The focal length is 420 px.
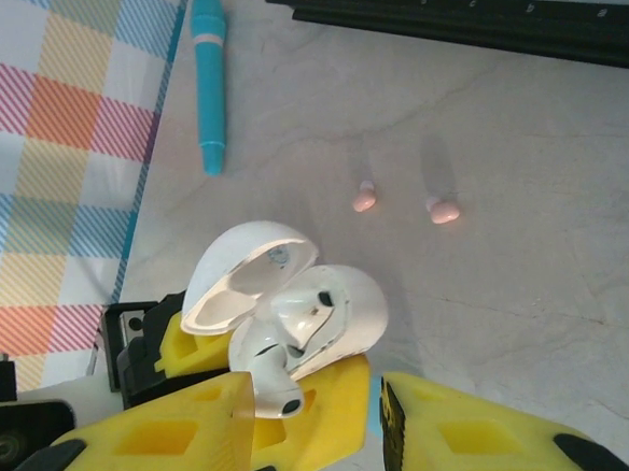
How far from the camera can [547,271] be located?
10.67 inches

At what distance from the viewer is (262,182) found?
18.68 inches

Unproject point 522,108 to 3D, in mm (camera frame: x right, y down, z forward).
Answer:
(143, -88, 291)

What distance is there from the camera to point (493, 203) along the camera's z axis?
29.8 centimetres

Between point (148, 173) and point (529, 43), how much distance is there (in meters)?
0.57

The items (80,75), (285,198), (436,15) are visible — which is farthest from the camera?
(80,75)

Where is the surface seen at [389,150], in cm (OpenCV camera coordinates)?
(6.4, -7.3, 36.2)

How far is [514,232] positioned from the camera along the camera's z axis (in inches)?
11.30

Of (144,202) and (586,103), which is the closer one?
(586,103)

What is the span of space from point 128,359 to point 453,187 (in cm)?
25.4

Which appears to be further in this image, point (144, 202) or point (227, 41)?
point (144, 202)

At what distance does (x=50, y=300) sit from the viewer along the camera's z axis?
2.223ft

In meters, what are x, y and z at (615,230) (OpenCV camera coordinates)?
(0.177, -0.003, 0.249)

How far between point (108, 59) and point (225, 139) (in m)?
0.28

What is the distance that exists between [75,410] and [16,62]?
0.60 meters

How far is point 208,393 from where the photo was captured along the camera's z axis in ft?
0.26

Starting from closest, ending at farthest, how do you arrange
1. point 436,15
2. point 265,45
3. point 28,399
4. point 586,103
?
point 28,399
point 586,103
point 436,15
point 265,45

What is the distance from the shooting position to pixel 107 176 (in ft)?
2.25

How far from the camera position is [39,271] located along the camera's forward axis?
0.65 metres

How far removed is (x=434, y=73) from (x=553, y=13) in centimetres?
10.4

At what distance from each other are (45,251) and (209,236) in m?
0.31

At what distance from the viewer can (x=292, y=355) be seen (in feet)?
0.35

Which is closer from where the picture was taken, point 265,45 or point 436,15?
point 436,15
